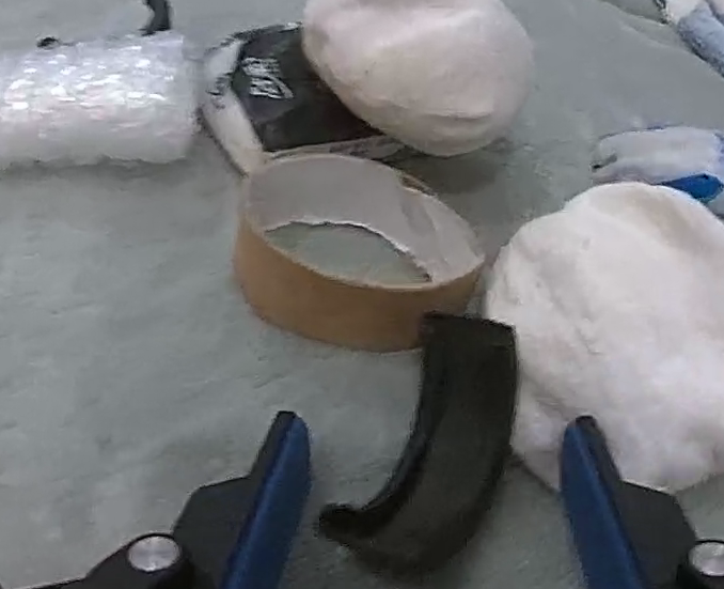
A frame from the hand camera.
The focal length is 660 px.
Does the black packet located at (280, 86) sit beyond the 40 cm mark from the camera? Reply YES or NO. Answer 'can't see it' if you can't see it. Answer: NO
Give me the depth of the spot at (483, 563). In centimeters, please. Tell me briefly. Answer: Measured from the camera, the spot at (483, 563) is 11.8 cm away.
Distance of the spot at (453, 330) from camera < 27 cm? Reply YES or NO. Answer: YES
